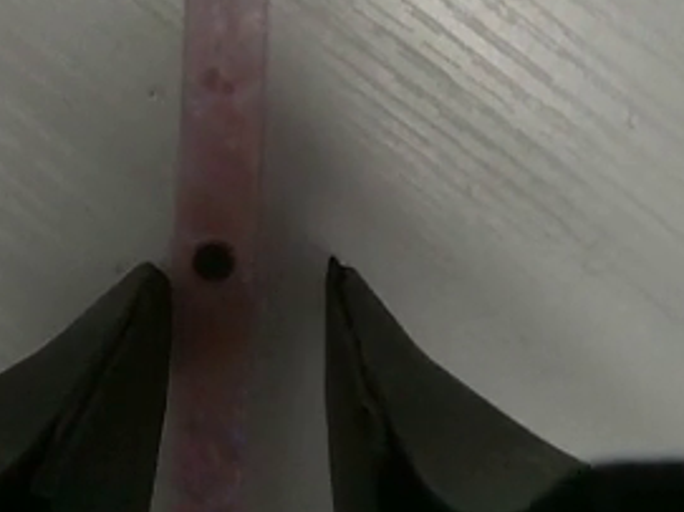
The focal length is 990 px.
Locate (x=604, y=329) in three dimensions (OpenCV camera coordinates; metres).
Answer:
(0.041, 0.011, 0.160)

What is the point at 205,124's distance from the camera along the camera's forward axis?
0.146 metres

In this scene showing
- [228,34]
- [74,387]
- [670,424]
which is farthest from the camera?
[670,424]

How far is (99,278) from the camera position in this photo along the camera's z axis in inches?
5.96

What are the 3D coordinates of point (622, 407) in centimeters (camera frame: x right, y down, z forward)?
(4.5, 2.4, 16.4)

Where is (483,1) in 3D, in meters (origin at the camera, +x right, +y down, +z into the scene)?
(0.021, -0.038, 0.146)

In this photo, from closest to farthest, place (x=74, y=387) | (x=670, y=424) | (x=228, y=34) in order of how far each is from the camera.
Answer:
(x=74, y=387) < (x=228, y=34) < (x=670, y=424)

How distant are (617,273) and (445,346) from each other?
0.096 ft

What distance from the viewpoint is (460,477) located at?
0.246ft

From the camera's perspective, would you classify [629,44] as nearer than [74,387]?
No

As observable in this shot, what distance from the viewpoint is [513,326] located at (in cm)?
15.9

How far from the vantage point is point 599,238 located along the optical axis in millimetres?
156

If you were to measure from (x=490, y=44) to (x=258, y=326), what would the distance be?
0.183ft

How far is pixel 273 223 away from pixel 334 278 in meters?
0.018

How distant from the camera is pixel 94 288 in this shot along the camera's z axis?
0.152 m

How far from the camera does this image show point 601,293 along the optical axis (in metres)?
0.159

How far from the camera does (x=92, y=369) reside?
0.100m

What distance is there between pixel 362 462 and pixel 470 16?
87 mm

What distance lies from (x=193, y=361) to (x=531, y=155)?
61 mm

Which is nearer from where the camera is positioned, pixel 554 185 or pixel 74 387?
pixel 74 387

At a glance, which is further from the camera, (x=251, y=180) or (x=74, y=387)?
(x=251, y=180)

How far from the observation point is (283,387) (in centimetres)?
15.8

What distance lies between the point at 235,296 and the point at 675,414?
0.074 metres
